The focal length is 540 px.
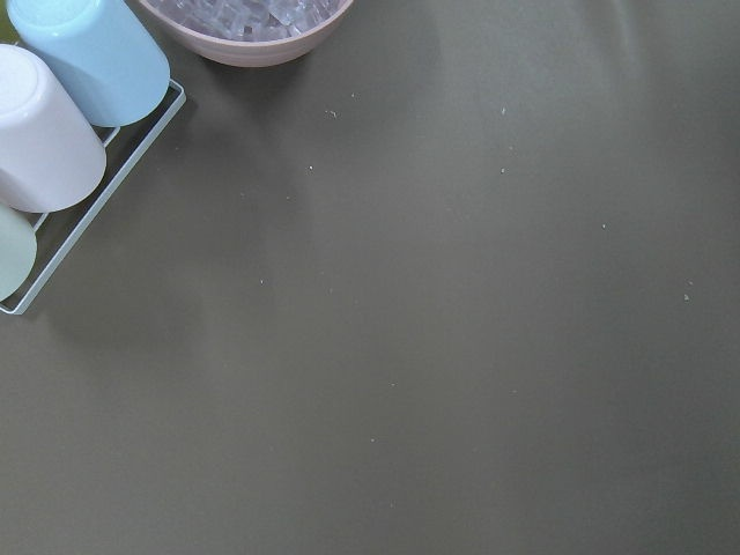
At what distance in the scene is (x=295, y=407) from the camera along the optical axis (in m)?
0.45

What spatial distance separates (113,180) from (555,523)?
477 mm

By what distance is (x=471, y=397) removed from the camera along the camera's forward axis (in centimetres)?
47.6

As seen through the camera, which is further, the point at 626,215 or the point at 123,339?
the point at 626,215

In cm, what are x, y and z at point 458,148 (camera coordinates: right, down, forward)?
(8.3, -12.4, 50.6)

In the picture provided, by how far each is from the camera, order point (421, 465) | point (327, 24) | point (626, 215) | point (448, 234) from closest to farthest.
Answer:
point (327, 24), point (421, 465), point (448, 234), point (626, 215)

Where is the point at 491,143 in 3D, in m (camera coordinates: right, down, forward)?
(0.116, -0.130, 0.513)

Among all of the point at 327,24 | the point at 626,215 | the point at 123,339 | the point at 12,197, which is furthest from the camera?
the point at 626,215

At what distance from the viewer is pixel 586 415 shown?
0.49 meters

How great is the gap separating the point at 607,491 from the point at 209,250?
0.41 m

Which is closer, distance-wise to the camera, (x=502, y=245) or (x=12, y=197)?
(x=12, y=197)

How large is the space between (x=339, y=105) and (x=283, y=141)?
62 mm

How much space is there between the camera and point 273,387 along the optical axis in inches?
17.64

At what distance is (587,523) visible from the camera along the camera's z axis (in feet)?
1.57

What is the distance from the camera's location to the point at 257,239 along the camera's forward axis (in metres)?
0.46

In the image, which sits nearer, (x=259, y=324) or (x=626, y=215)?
(x=259, y=324)

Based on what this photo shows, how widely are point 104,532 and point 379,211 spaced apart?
341 millimetres

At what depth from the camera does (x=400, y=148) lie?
0.50m

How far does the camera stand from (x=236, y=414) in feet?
1.44

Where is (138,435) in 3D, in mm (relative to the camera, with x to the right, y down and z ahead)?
(-184, 122, 425)

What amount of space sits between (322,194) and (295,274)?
0.248 ft

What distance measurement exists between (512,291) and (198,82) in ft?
1.11

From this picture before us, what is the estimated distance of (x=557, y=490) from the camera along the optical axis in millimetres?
478
